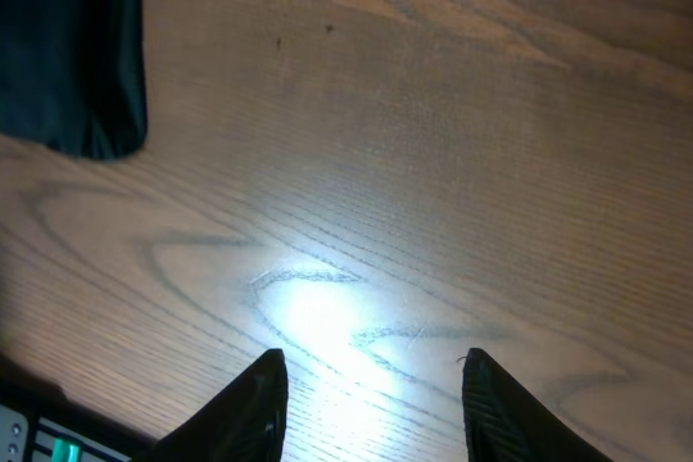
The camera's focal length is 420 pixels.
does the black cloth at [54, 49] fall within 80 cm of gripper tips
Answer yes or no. yes
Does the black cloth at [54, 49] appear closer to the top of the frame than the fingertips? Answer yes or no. yes
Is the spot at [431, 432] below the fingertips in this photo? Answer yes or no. yes
